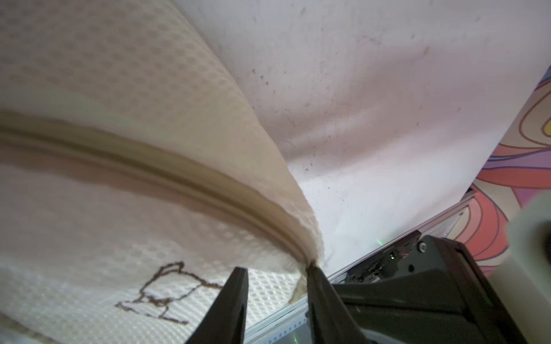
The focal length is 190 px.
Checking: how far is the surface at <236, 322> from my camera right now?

I'd say 0.073 m.

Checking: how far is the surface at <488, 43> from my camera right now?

I'd say 0.201 m.

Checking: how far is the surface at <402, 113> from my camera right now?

I'd say 0.199 m.

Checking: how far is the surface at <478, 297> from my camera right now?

I'd say 0.108 m.

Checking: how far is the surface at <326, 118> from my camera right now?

I'd say 0.159 m.

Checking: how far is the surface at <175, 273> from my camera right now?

I'd say 0.090 m.

